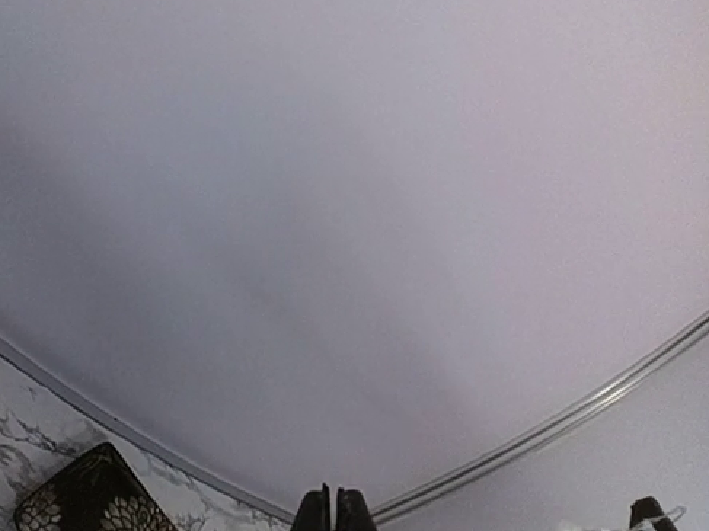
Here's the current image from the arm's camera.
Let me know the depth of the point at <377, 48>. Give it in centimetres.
40.7 centimeters.
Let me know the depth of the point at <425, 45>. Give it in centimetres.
41.4 centimeters.
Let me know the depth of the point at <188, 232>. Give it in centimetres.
47.4 centimeters.
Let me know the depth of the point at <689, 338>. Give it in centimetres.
77.9 centimeters.
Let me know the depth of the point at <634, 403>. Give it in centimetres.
79.2 centimeters.
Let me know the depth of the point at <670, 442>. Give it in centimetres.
70.3 centimeters.
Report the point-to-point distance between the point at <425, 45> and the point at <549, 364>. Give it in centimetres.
54.2 centimeters.
